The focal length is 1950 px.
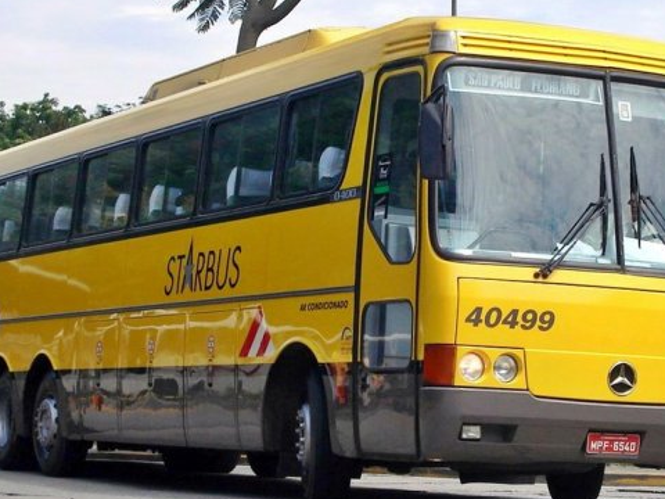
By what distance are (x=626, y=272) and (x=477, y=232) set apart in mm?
1192

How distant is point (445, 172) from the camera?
13.5 metres

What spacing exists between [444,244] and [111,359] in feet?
21.8

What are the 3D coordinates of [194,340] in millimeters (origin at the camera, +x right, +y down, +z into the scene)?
(-1249, 822, 17681)

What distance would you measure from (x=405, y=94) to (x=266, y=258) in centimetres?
241

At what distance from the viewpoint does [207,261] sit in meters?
17.5

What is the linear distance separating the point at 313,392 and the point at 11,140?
53.7 m

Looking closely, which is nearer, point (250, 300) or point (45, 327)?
point (250, 300)

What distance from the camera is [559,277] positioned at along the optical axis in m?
14.0

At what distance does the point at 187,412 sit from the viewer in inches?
697

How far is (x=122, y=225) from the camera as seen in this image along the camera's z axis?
19711 mm

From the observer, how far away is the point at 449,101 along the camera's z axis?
1412 cm

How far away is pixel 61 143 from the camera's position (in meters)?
22.1

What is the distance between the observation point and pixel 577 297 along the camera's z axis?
14.0 meters

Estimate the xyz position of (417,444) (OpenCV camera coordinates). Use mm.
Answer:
(604, 1379, 13808)

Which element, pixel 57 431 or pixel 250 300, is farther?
pixel 57 431

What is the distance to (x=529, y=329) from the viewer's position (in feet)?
45.5

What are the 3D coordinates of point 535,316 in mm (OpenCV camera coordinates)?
(1446, 479, 13875)

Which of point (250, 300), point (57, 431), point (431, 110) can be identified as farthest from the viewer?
point (57, 431)

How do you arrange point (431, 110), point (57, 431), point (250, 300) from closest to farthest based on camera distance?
1. point (431, 110)
2. point (250, 300)
3. point (57, 431)

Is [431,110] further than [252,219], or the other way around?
[252,219]

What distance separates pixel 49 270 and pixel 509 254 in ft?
28.7

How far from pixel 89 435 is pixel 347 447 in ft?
20.3
